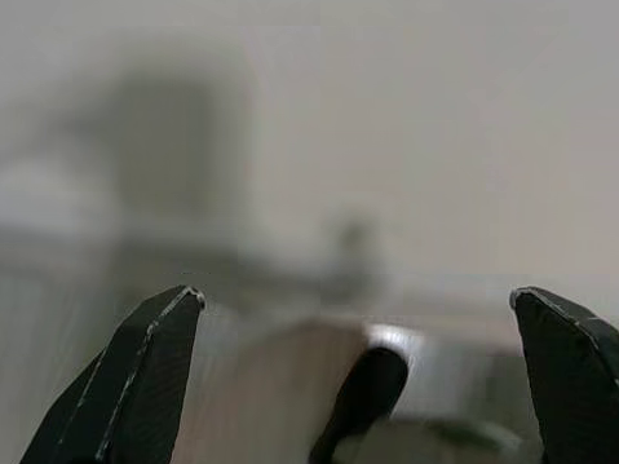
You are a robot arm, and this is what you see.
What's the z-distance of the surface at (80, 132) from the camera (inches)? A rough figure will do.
Approximately 10 inches.
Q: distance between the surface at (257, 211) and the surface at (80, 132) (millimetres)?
roughly 87 millimetres
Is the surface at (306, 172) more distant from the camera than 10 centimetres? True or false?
true
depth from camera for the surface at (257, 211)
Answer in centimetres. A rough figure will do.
The surface at (257, 211) sits about 25 centimetres away.
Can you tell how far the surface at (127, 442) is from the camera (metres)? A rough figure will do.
The depth is 0.07 metres.
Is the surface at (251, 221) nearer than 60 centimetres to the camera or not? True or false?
true
